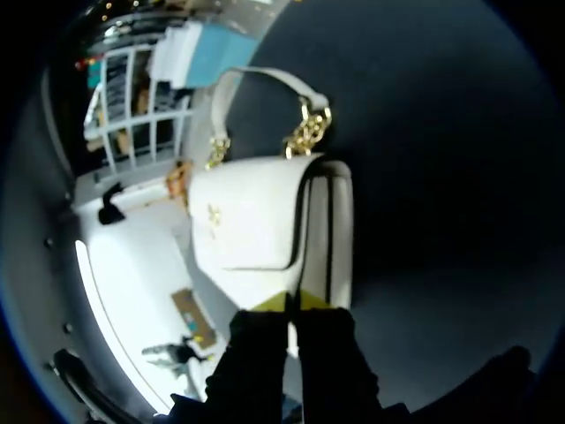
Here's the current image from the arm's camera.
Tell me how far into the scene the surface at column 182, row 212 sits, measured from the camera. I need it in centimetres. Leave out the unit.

289.9

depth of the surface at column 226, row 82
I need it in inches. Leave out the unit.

6.8

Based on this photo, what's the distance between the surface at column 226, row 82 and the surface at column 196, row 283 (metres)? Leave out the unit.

0.976

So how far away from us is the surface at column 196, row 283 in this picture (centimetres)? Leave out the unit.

88.4

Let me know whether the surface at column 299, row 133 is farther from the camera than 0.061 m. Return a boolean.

True

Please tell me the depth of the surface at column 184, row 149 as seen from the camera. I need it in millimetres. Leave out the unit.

2903

